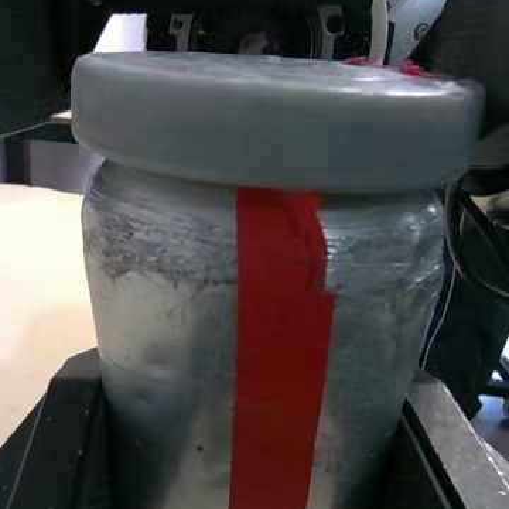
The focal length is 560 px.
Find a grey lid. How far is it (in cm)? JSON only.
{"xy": [225, 119], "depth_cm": 5.4}
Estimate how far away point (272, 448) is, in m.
0.06
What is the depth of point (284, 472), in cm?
6.6
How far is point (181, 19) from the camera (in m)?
0.11
